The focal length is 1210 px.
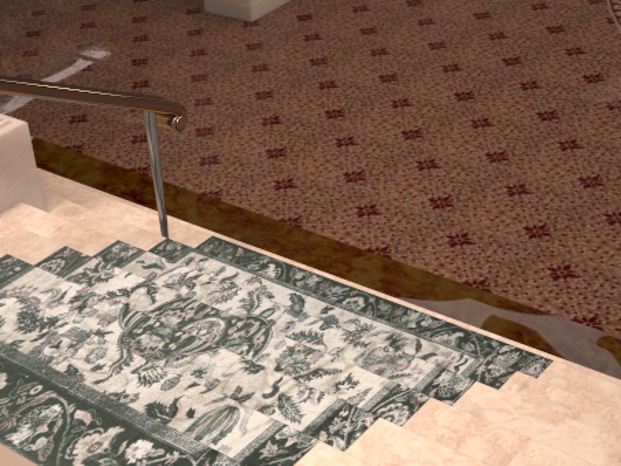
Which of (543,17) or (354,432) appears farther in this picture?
(543,17)

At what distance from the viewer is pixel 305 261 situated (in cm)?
591

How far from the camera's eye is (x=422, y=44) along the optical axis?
317 inches

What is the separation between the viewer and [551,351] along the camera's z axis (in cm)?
521

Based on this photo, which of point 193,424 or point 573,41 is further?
point 573,41

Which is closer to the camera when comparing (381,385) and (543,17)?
(381,385)

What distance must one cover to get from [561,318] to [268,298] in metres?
1.31

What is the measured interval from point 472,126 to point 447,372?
9.37 feet

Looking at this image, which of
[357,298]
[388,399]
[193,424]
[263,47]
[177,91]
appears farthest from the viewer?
[263,47]

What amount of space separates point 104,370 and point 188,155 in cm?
316

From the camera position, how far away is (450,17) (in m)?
8.41

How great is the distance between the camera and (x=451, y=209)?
20.5 feet

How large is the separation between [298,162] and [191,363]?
2816mm

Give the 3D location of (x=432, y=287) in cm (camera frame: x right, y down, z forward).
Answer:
(56, 25, 566)

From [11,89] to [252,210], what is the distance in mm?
1996

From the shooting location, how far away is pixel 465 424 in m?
3.97

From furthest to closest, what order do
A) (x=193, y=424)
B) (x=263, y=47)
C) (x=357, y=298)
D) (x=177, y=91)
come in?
(x=263, y=47), (x=177, y=91), (x=357, y=298), (x=193, y=424)

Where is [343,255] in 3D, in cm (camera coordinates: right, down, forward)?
(16, 11, 593)

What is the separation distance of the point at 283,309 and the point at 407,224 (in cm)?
152

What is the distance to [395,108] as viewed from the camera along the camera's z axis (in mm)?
7266

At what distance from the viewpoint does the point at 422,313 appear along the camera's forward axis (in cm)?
524

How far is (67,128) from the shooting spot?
7.33 meters

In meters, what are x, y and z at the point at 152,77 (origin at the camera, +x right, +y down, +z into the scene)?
(-1.04, -1.02, 7.89)
